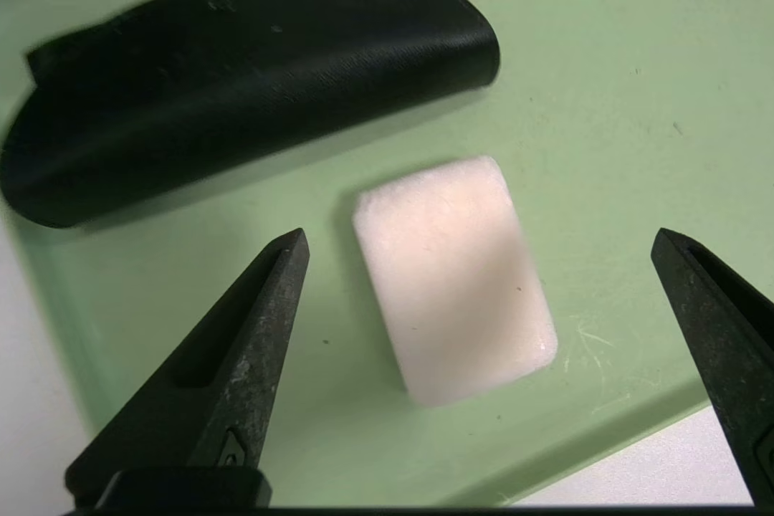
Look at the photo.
Q1. What does the white soap-like bar measure lengthwise?
A1. 8.4 cm

Q2. What is the direct line distance between the black folded pouch @ (x=234, y=93) and the white soap-like bar @ (x=454, y=280)?
A2. 10.1 cm

Q3. Looking at the picture, what's the actual width of the white soap-like bar?
A3. 5.9 cm

Q4. Along the viewing direction, how far away is the black folded pouch?
A4. 16.1 cm

